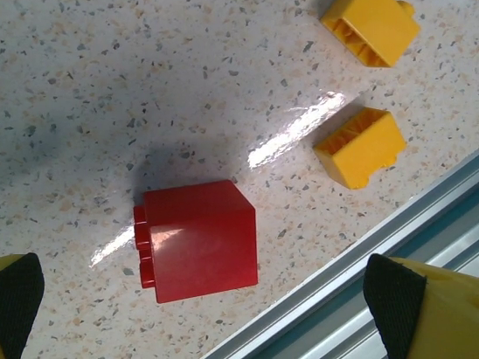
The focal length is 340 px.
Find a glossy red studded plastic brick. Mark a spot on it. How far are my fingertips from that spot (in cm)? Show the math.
Where the fingertips would meet: pixel (203, 273), depth ≈ 9.3 cm
Glossy red studded plastic brick: pixel (199, 241), depth ≈ 12.0 cm
Ahead = object depth − fingertip depth = 12.0 − 9.3 = 2.7 cm
Right of the fingertips ≈ -0.1 cm
Down from the fingertips ≈ -0.1 cm
Straight-line distance = √(ahead² + right² + down²) = √(2.7² + (-0.1)² + (-0.1)²) = 2.7 cm
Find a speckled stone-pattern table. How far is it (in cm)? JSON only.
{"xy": [94, 70], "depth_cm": 12.7}
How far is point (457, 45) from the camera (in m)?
0.156
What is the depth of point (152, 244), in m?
0.117
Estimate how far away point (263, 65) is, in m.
0.140
